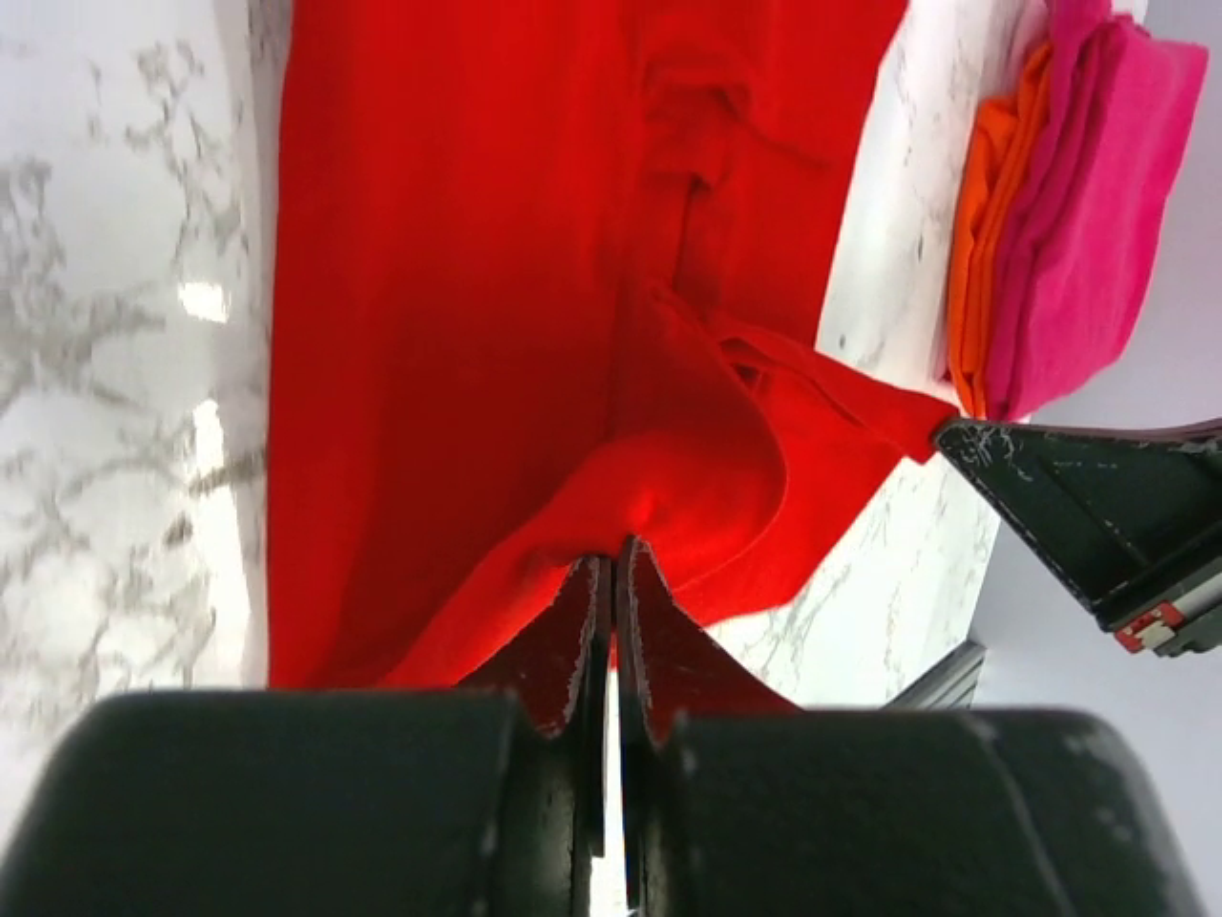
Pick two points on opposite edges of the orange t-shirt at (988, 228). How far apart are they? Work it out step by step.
Actual span ≈ 16.6 cm
Edges: (957, 392), (1014, 92)
Apparent span = sqrt((1014 - 957)^2 + (392 - 92)^2) = 305 px
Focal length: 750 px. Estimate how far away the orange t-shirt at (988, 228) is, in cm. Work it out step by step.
Distance = focal length * actual span / apparent span = 750 * 16.6 / 305 = 40.8 cm
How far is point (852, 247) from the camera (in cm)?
35.7
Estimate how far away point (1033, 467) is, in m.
0.270
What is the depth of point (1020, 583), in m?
0.732
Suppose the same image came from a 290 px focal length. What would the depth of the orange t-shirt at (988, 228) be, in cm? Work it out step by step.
Distance = focal length * actual span / apparent span = 290 * 16.6 / 305 = 15.8 cm
